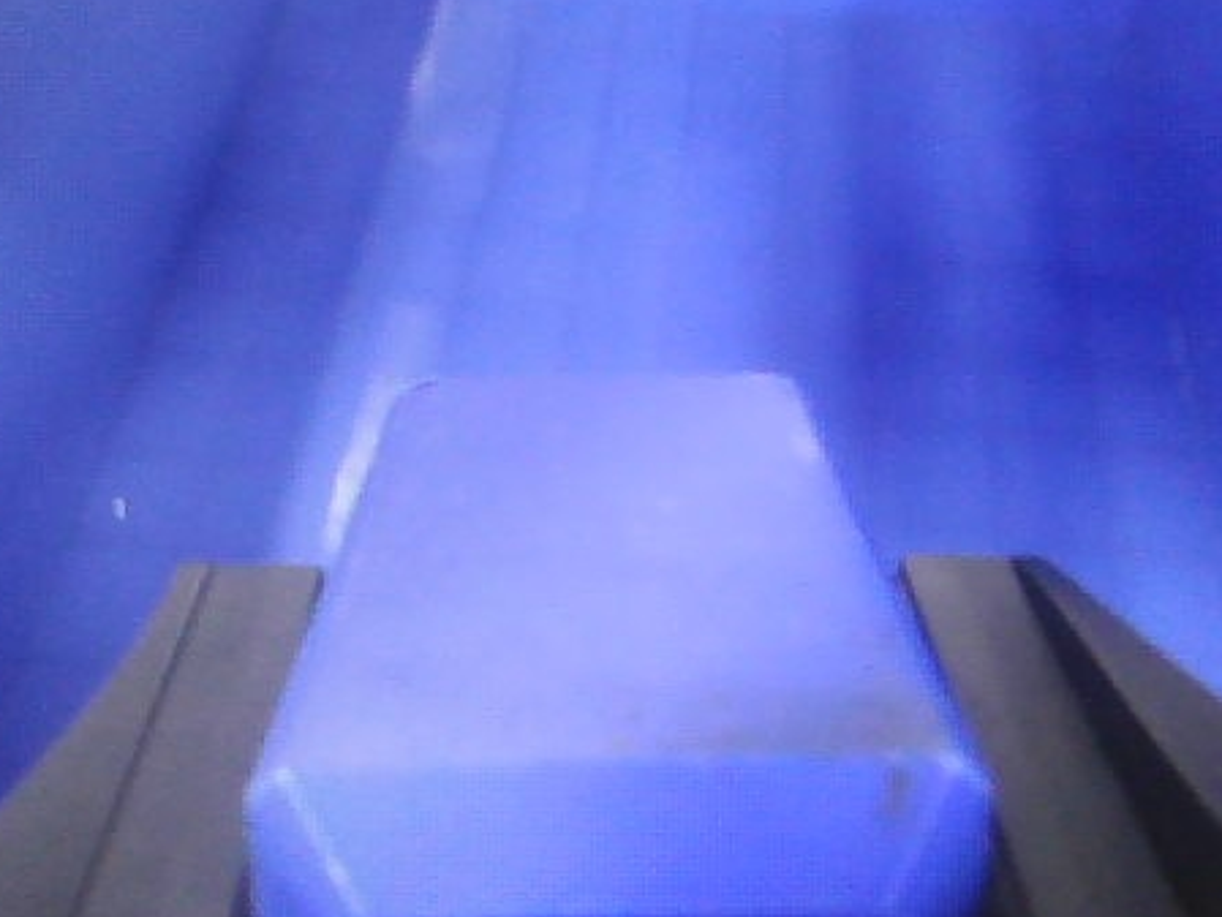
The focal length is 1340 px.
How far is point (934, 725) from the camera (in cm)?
7.8
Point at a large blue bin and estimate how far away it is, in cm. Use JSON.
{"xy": [978, 58], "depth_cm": 49.7}
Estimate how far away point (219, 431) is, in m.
0.388
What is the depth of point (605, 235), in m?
0.440
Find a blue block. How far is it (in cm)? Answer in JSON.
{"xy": [608, 727], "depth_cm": 7.7}
